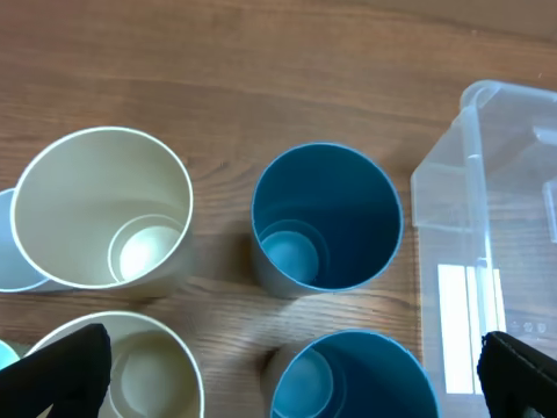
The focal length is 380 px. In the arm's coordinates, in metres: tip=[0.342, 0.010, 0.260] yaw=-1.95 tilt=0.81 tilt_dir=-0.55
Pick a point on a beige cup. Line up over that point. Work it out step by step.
Beige cup: pixel (101, 210)
Where the gripper would land: (244, 341)
Error right in the picture ≈ -0.112 m
Error up in the picture ≈ 0.089 m
Picture right, in the arm's axes = (cos(yaw), sin(yaw)) = (cos(-1.95), sin(-1.95)) = (-0.370, -0.929)
Picture up, in the arm's axes = (-sin(yaw), cos(yaw)) = (0.929, -0.370)
Move = error right × picture right + error up × picture up = -0.112 × (-0.370, -0.929) + 0.089 × (0.929, -0.370) = (0.124, 0.071) m
New position = tip + move = (0.342, 0.010) + (0.124, 0.071) = (0.466, 0.081) m
Distance to move = √(0.124² + 0.071²) = 0.143 m
Lined up already (within 0.02 m)? 0.143 ≥ 0.02, so no
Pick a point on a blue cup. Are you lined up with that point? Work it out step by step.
Blue cup: pixel (327, 218)
Where the gripper would land: (244, 341)
Error right in the picture ≈ 0.065 m
Error up in the picture ≈ 0.104 m
Picture right, in the arm's axes = (cos(yaw), sin(yaw)) = (cos(-1.95), sin(-1.95)) = (-0.370, -0.929)
Picture up, in the arm's axes = (-sin(yaw), cos(yaw)) = (0.929, -0.370)
Move = error right × picture right + error up × picture up = 0.065 × (-0.370, -0.929) + 0.104 × (0.929, -0.370) = (0.073, -0.099) m
New position = tip + move = (0.342, 0.010) + (0.073, -0.099) = (0.415, -0.089) m
Distance to move = √(0.073² + (-0.099)²) = 0.123 m
Lined up (within 0.02 m)? 0.123 ≥ 0.02, so no
